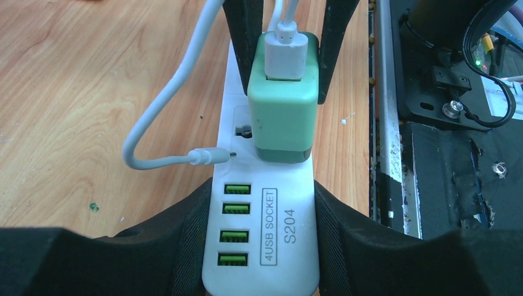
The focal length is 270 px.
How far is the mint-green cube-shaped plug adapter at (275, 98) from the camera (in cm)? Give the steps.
True size ≈ 2.4 cm
Opposite edges: (248, 98), (317, 98)
Size in the image = 317 - 248 = 69 px
Depth = focal length × true size / size in the image = 270 × 2.4 / 69 = 9.4 cm
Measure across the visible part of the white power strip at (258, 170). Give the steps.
True size ≈ 4.7 cm
Opposite edges: (214, 170), (312, 170)
Size in the image = 312 - 214 = 98 px
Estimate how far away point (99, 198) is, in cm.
14.6
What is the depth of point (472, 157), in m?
0.186
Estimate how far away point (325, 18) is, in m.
0.087
